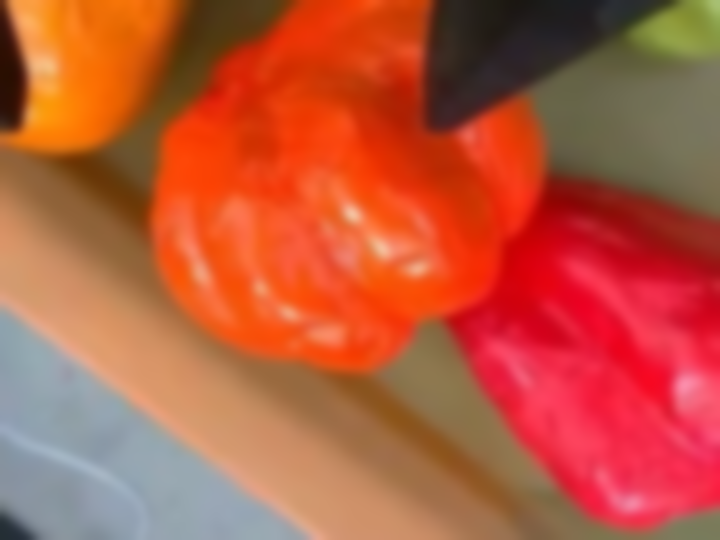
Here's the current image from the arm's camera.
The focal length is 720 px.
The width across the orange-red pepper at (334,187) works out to 6 centimetres.
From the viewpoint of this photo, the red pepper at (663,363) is 13 centimetres away.
